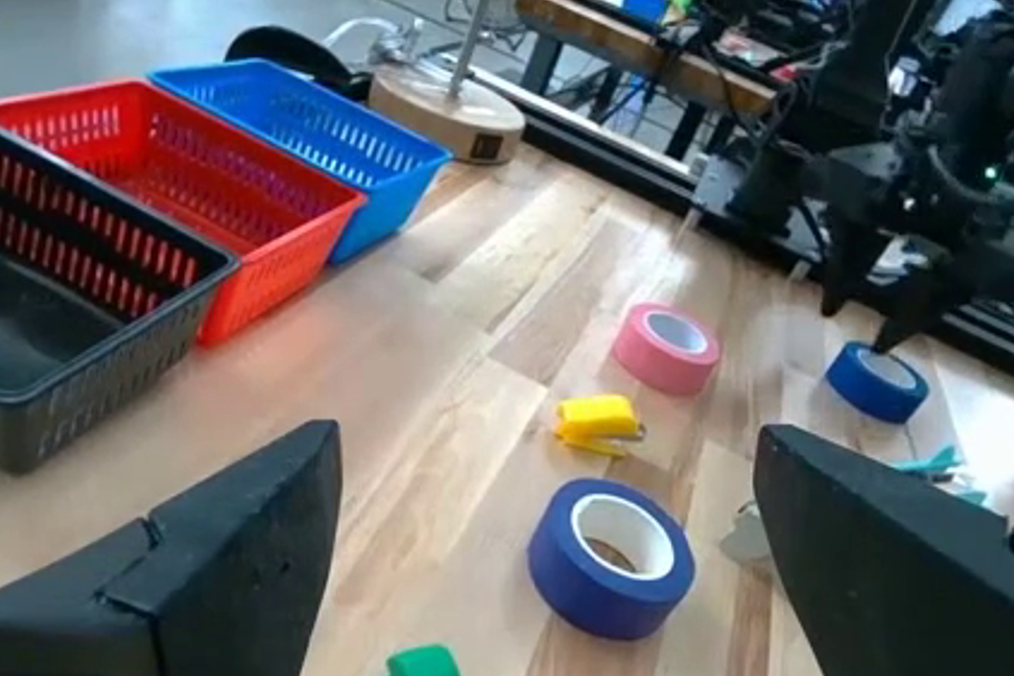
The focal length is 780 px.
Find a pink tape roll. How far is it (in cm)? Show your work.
Pixel: (665, 351)
Edges: (623, 328), (714, 373)
Apparent size = sqrt((714 - 623)**2 + (373 - 328)**2) = 102 px
Real size ~ 5.9 cm
Depth = focal length * real size / apparent size = 780 * 5.9 / 102 = 45.1 cm
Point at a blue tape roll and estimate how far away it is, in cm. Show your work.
Pixel: (617, 602)
Edges: (542, 515), (675, 604)
Apparent size = sqrt((675 - 542)**2 + (604 - 515)**2) = 160 px
Real size ~ 5.9 cm
Depth = focal length * real size / apparent size = 780 * 5.9 / 160 = 28.8 cm
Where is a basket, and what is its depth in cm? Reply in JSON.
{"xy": [1, 293], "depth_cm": 33.6}
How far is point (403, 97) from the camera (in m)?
0.65
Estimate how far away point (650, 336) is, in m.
0.46
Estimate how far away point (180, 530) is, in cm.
7.3
